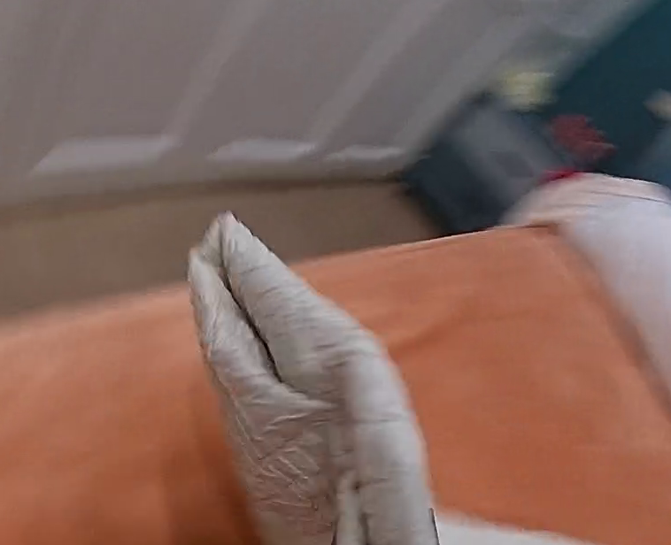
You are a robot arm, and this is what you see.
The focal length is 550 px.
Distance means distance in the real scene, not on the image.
**For the log: distance between the spot at (x=425, y=85) and the spot at (x=482, y=8)?**
26.3 cm.

**Compared to the spot at (x=196, y=532), how much farther from the lens is the spot at (x=374, y=75)?**
99.5 cm.

**Estimate the distance between the camera and the spot at (x=425, y=85).**
135.6 cm.

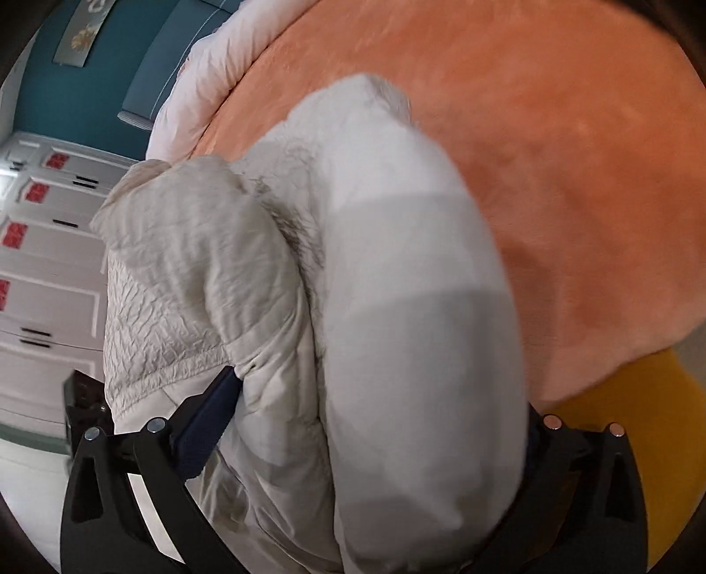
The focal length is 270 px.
**For the log: distance between the spot at (x=264, y=123) and the spot at (x=255, y=122)?**
5.6 cm.

**Compared to the spot at (x=252, y=115), how much farther from the lens is the spot at (x=193, y=121)?**
32.3 cm.

**Estimate the distance between the camera and the spot at (x=264, y=123).**
34.4 cm.

